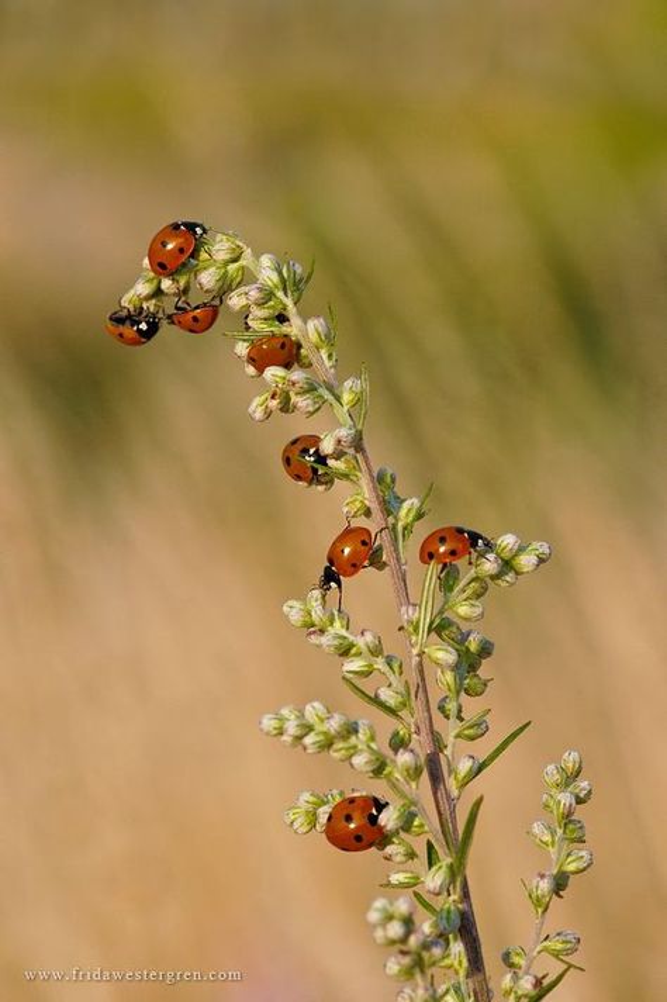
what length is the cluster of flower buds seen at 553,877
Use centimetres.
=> 2.7 centimetres
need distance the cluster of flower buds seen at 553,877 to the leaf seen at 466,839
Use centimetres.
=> 2.5 centimetres
